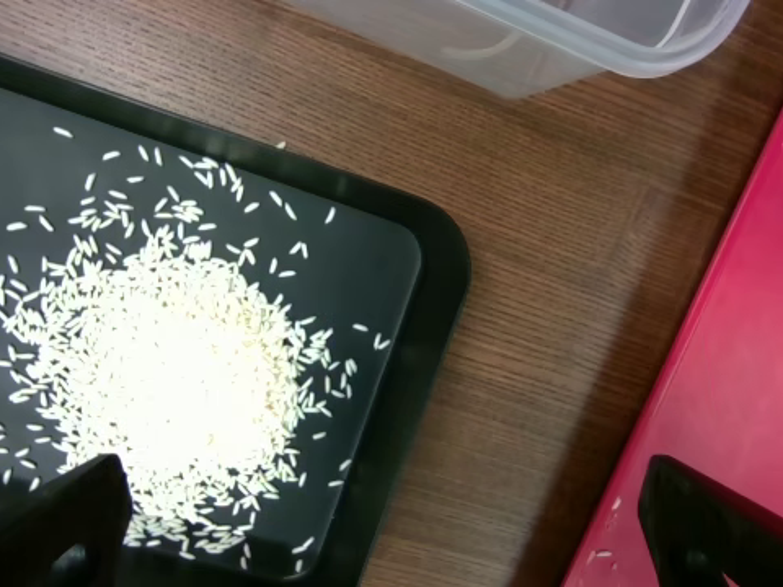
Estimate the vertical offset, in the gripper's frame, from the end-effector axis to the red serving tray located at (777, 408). 8.1 centimeters down
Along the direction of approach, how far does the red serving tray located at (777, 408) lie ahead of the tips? about 12.4 centimeters
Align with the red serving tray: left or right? right
